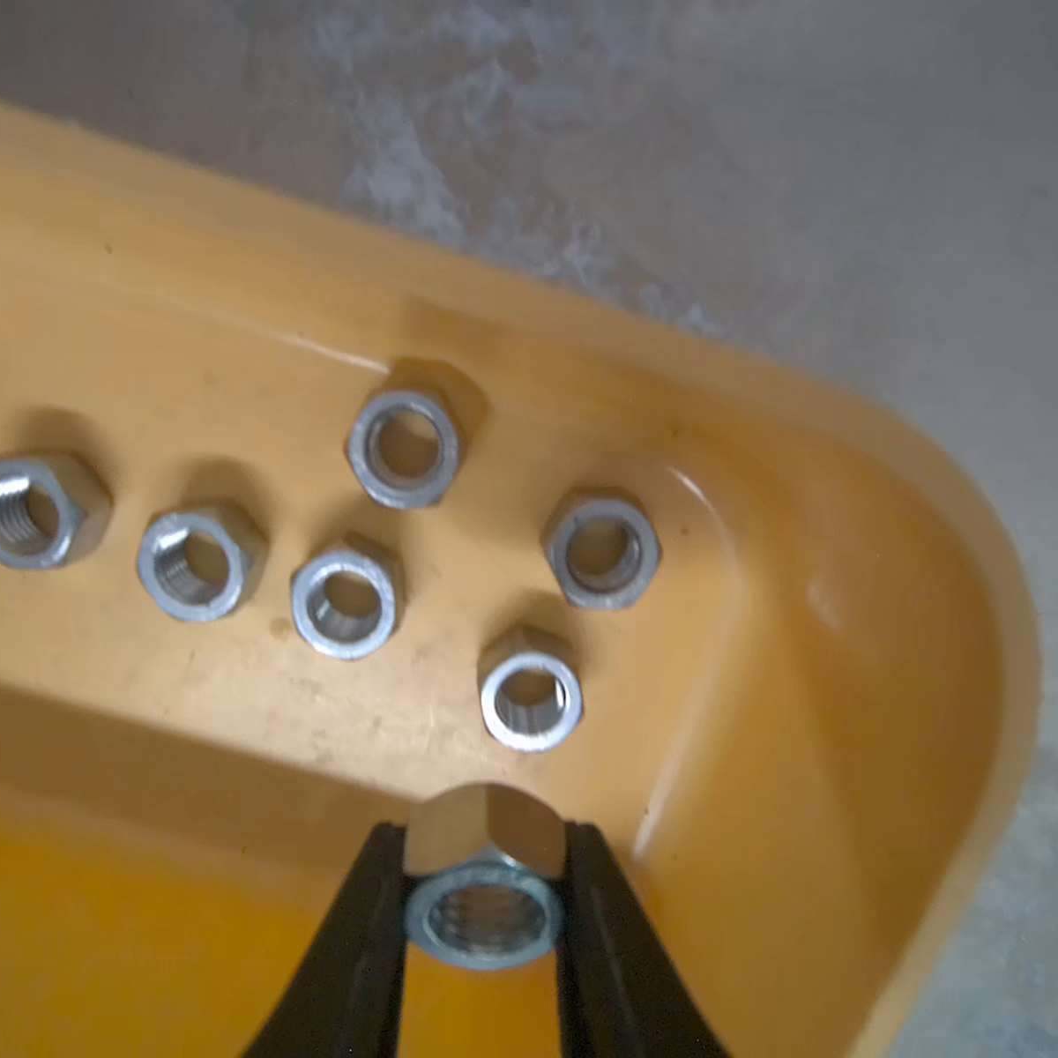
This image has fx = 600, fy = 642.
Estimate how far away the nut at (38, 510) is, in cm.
12.6
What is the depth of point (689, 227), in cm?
13.0
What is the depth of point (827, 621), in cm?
11.1
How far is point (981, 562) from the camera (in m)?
0.078
